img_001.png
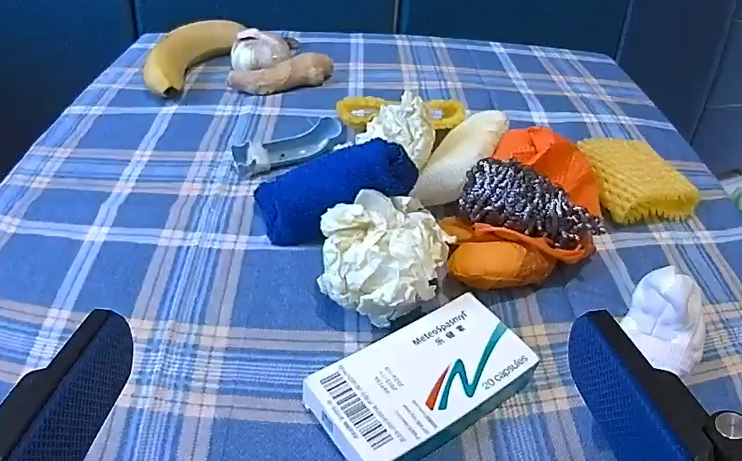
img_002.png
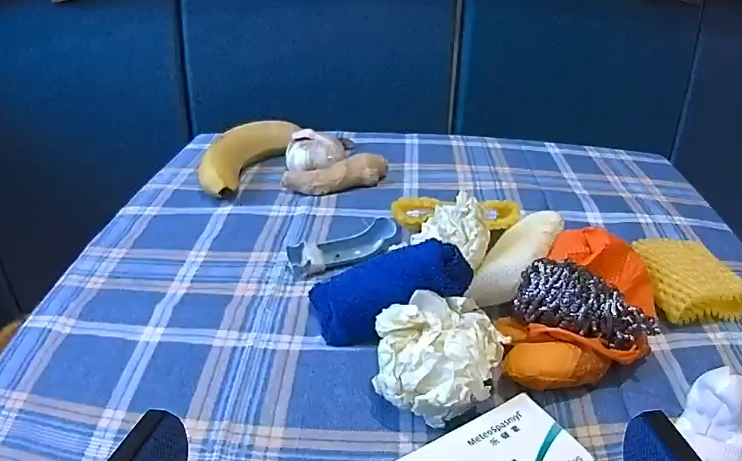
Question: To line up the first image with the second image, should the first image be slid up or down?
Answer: Down

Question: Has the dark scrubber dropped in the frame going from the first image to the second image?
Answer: Yes

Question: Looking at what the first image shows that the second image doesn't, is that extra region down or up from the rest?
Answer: Down

